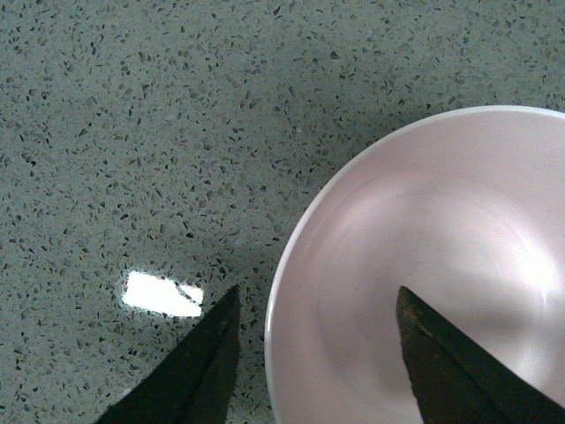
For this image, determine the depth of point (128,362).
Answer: 4.9 in
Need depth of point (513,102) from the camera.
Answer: 4.9 in
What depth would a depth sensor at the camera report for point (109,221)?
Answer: 5.0 in
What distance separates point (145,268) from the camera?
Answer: 5.0 in
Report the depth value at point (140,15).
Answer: 5.0 in
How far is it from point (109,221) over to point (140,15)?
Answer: 3.0 in
